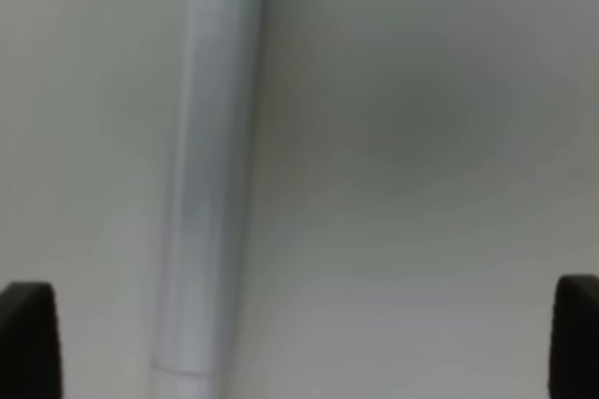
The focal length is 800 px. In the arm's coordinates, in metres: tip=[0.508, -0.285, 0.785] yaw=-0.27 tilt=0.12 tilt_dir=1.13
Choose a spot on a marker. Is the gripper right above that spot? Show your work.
Marker: pixel (208, 166)
Spot straight below the gripper: (294, 195)
Gap right in the image ≈ -0.017 m
Gap up in the image ≈ 0.010 m
Image right, in the arm's axes = (cos(yaw), sin(yaw)) = (cos(-0.27), sin(-0.27)) = (0.964, -0.267)
Image up, in the arm's axes = (-sin(yaw), cos(yaw)) = (0.267, 0.964)
Move = gap right * image right + gap up * image up = -0.017 * (0.964, -0.267) + 0.010 * (0.267, 0.964) = (-0.014, 0.014) m
Target = tip + move = (0.508, -0.285) + (-0.014, 0.014) = (0.494, -0.271) m
Distance to move = sqrt((-0.014)^2 + 0.014^2) = 0.01980 m
Lined up (within 0.02 m)? 0.01980 < 0.02, so yes
